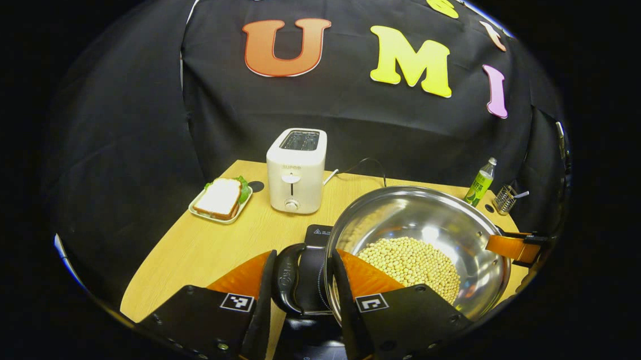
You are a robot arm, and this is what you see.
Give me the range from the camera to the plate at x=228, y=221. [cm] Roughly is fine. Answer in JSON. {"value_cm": 34}
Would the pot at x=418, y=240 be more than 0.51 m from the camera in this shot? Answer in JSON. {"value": false}
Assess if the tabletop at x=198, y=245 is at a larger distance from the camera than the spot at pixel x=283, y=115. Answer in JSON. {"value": false}
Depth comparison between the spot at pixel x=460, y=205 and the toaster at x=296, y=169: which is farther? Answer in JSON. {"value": "toaster at x=296, y=169"}
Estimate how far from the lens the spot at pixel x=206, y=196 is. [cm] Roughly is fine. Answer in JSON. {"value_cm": 36}
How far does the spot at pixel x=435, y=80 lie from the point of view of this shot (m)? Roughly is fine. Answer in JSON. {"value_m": 0.47}
